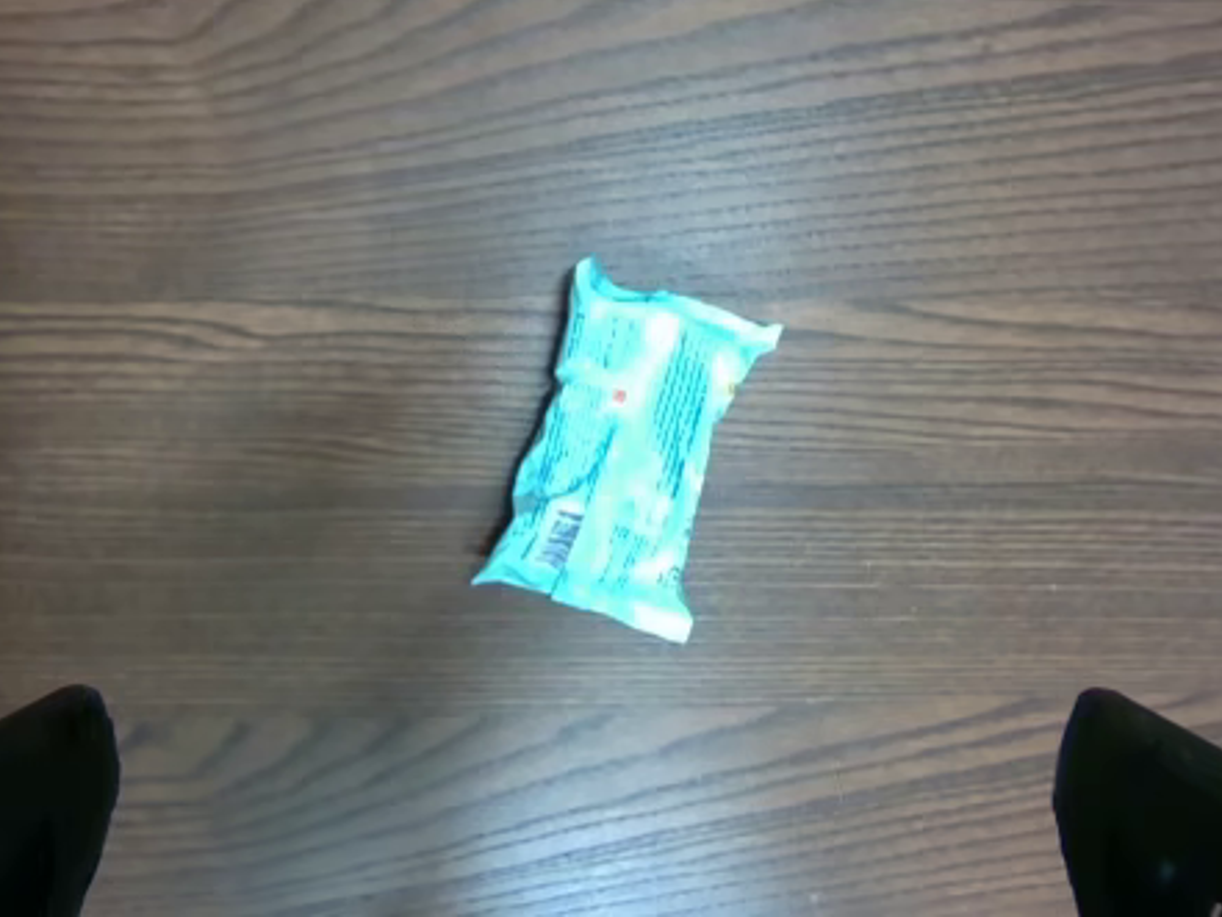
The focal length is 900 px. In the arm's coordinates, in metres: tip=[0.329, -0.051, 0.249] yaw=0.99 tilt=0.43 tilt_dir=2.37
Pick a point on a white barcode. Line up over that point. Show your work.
White barcode: at (563, 527)
Spot straight below the gripper: (510, 490)
Gap right in the image ≈ 0.019 m
Gap up in the image ≈ -0.013 m
Image right, in the arm's axes = (cos(yaw), sin(yaw)) = (cos(0.99), sin(0.99)) = (0.549, 0.836)
Image up, in the arm's axes = (-sin(yaw), cos(yaw)) = (-0.836, 0.549)
Move = gap right × image right + gap up × image up = 0.019 × (0.549, 0.836) + (-0.013) × (-0.836, 0.549) = (0.021, 0.009) m
Target = tip + move = (0.329, -0.051) + (0.021, 0.009) = (0.350, -0.042) m
Distance to move = √(0.021² + 0.009²) = 0.023 m
Lined up before moving (within 0.02 m)? 0.023 ≥ 0.02, so no
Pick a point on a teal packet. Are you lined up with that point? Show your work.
Teal packet: at (658, 358)
Spot straight below the gripper: (510, 490)
Gap right in the image ≈ 0.053 m
Gap up in the image ≈ 0.049 m
Image right, in the arm's axes = (cos(yaw), sin(yaw)) = (cos(0.99), sin(0.99)) = (0.549, 0.836)
Image up, in the arm's axes = (-sin(yaw), cos(yaw)) = (-0.836, 0.549)
Move = gap right × image right + gap up × image up = 0.053 × (0.549, 0.836) + 0.049 × (-0.836, 0.549) = (-0.012, 0.071) m
Target = tip + move = (0.329, -0.051) + (-0.012, 0.071) = (0.317, 0.020) m
Distance to move = √((-0.012)² + 0.071²) = 0.072 m
Lined up (within 0.02 m)? 0.072 ≥ 0.02, so no
